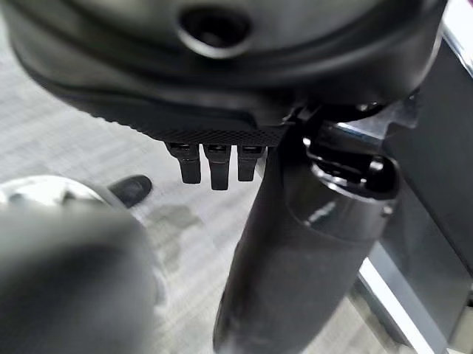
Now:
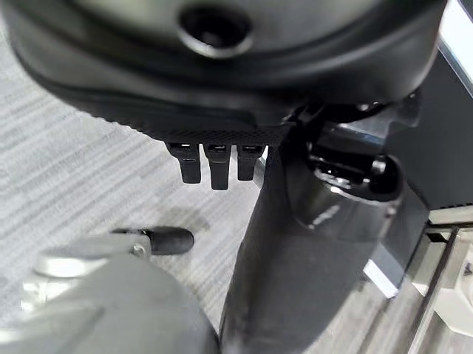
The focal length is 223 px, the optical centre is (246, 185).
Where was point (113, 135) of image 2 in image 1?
[175, 176]
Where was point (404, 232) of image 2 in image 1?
[449, 305]
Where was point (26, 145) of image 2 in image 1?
[98, 179]
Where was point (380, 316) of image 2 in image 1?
out of view
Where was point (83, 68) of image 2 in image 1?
on the gripper
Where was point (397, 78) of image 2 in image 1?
on the gripper
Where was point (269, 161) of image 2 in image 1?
on the gripper
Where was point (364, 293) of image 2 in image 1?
out of view
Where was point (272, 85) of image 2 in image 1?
on the gripper
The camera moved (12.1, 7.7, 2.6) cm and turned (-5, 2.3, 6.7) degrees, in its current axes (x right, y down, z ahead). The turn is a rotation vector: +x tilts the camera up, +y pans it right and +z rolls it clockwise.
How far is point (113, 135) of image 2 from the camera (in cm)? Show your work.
Match in image 1: (175, 176)
Lens distortion: small
With the camera's turn undone = (175, 176) rotated by (5, -2.3, -6.7) degrees = (163, 165)
Parallax in x = 163 - 113 = 50 px
Pixels from centre = 163 - 246 = -83 px
Depth = (focal length · move right - pixels from centre · move ahead) / parallax = (223 · 12.1 - (-83) · 2.6) / 50 = (2698.3 - (-215.8)) / 50 = 2914.1 / 50 = 58.3 cm
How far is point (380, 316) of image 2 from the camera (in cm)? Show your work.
Match in image 1: out of view, so can't triangulate
Depth by eye ≈ 74.5 cm
